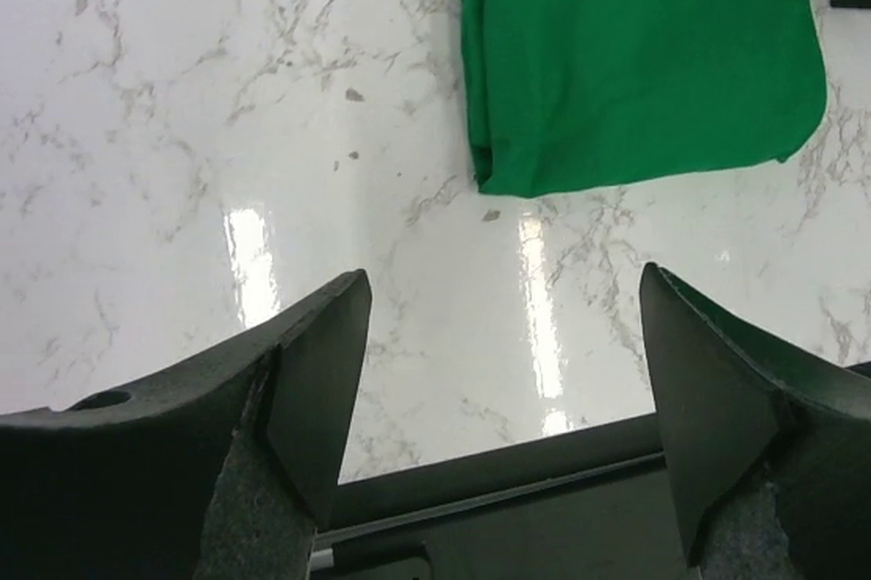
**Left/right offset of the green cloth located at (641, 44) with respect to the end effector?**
Maybe 81 millimetres right.

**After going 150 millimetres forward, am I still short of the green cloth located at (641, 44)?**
yes

